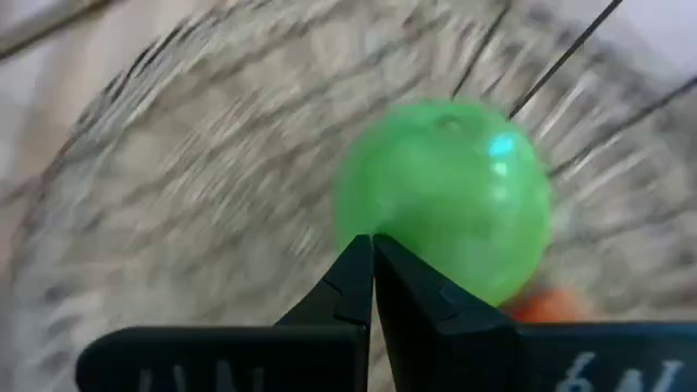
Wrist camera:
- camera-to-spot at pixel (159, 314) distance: 18.8 centimeters
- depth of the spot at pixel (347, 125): 20.8 centimeters
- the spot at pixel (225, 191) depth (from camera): 20.4 centimeters
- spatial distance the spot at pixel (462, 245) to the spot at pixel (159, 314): 16.3 centimeters
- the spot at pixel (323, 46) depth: 22.7 centimeters
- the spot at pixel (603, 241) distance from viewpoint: 17.6 centimeters
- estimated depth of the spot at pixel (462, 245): 10.9 centimeters
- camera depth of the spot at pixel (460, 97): 20.7 centimeters
